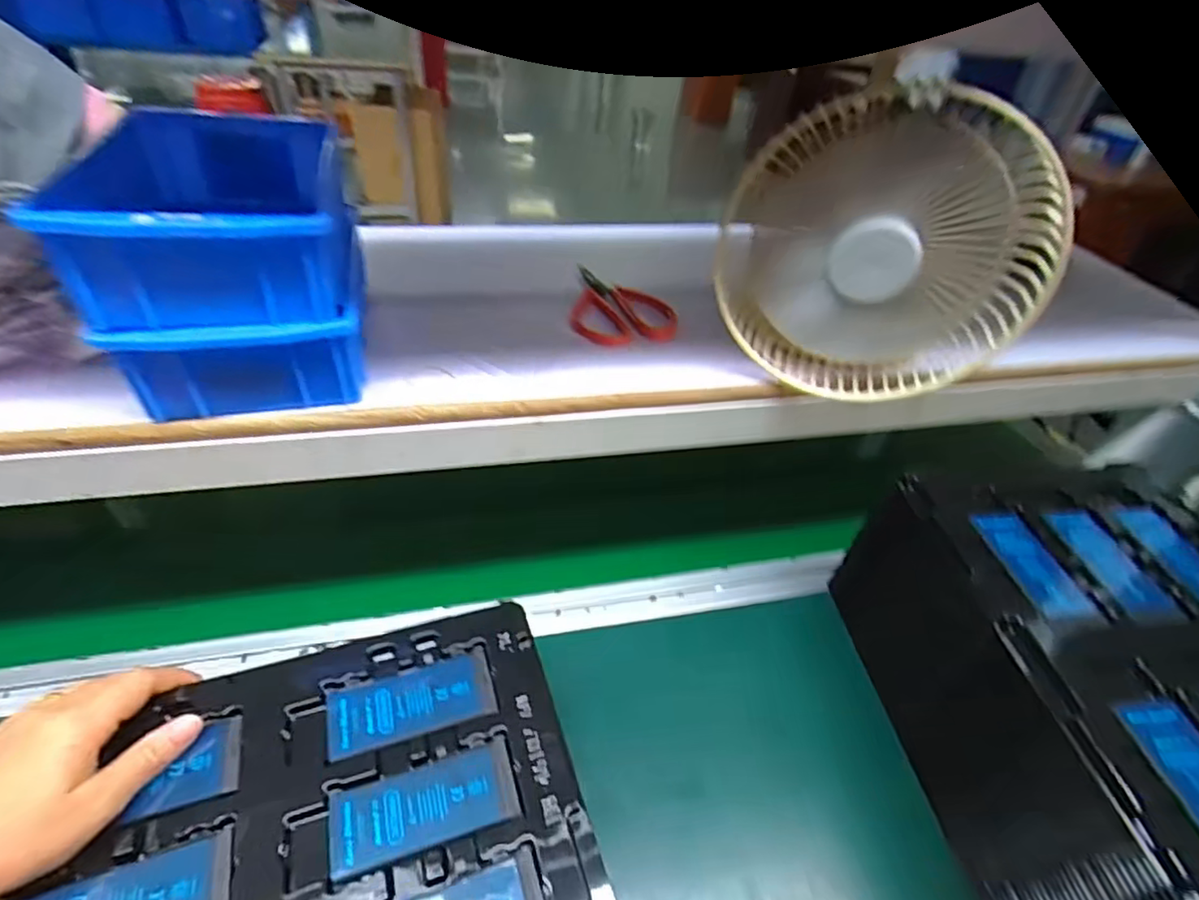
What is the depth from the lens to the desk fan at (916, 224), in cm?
40.5
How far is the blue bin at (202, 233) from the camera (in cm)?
36.7
